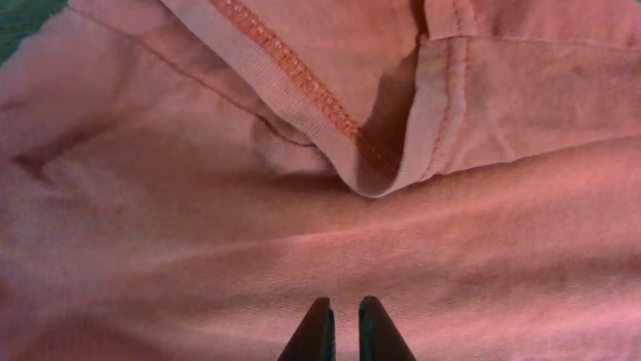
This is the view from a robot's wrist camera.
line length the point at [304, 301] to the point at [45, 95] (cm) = 9.4
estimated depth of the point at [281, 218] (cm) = 12.3
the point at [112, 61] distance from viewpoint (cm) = 11.8
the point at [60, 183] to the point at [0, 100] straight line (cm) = 2.6
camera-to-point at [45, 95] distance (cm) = 11.6
